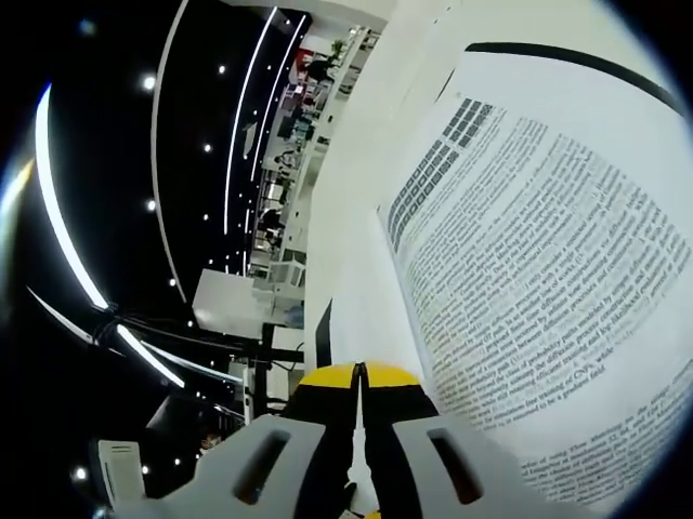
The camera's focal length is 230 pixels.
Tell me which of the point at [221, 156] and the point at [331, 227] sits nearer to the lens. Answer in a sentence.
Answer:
The point at [331, 227] is in front.
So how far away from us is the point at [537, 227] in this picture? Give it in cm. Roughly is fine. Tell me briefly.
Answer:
Roughly 7 cm.
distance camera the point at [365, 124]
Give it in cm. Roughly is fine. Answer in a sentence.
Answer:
That's 40 cm.
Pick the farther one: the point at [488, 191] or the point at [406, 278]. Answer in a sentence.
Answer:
The point at [406, 278] is more distant.
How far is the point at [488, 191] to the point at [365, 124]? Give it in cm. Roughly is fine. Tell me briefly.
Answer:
Approximately 39 cm.
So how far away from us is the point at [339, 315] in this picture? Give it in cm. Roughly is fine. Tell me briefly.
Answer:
Roughly 32 cm.
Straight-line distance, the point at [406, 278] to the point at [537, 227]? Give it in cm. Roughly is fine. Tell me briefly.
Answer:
Just about 10 cm.
